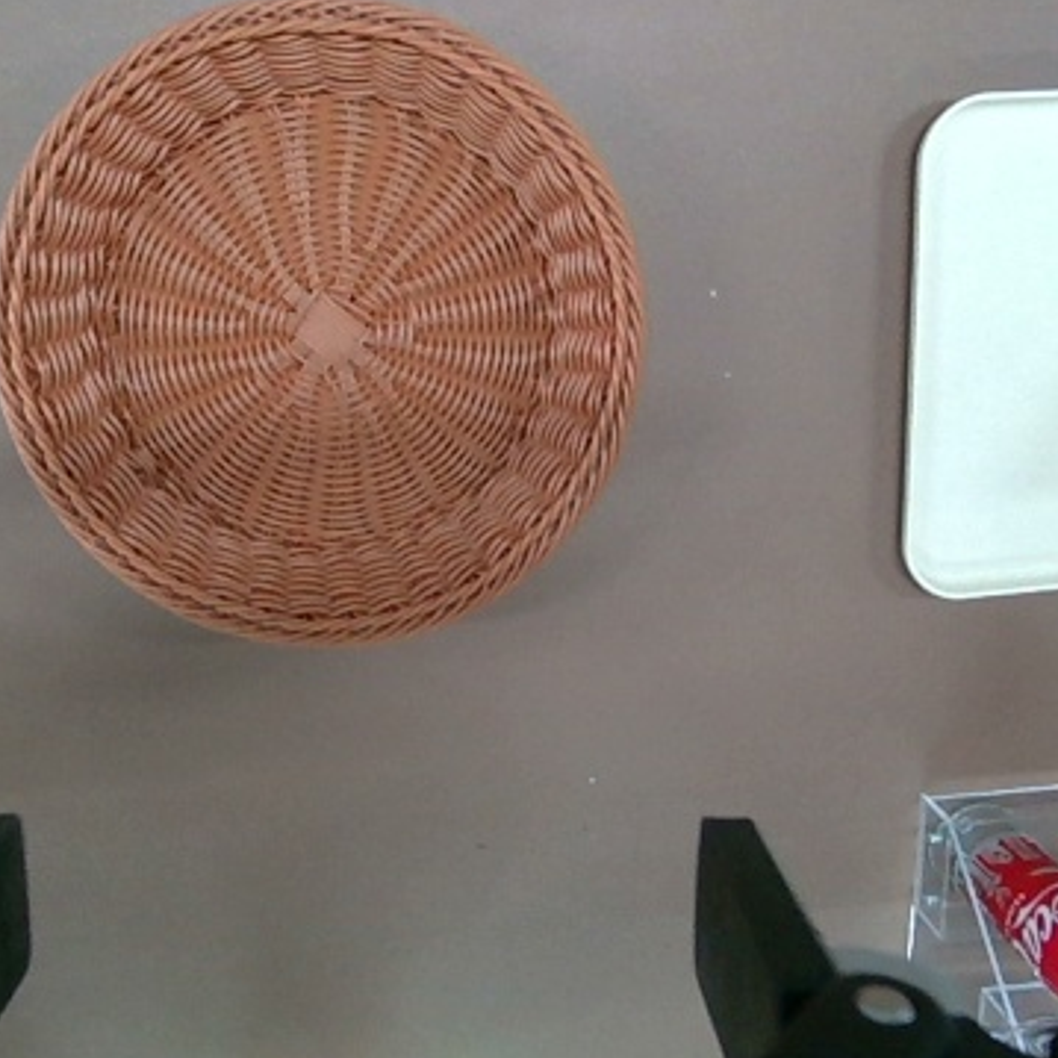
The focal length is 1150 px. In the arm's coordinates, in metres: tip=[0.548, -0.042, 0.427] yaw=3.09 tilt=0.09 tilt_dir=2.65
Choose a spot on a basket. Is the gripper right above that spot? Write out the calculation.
Basket: at (319, 316)
Spot straight below the gripper: (359, 407)
Gap right in the image: about -0.018 m
Gap up in the image: about 0.044 m
Image right, in the arm's axes = (cos(yaw), sin(yaw)) = (cos(3.09), sin(3.09)) = (-0.999, 0.052)
Image up, in the arm's axes = (-sin(yaw), cos(yaw)) = (-0.052, -0.999)
Move = gap right * image right + gap up * image up = -0.018 * (-0.999, 0.052) + 0.044 * (-0.052, -0.999) = (0.016, -0.045) m
Goal = tip + move = (0.548, -0.042) + (0.016, -0.045) = (0.564, -0.087) m
Length of the move = sqrt(0.016^2 + (-0.045)^2) = 0.048 m
Lined up (within 0.02 m)? 0.048 >= 0.02, so no
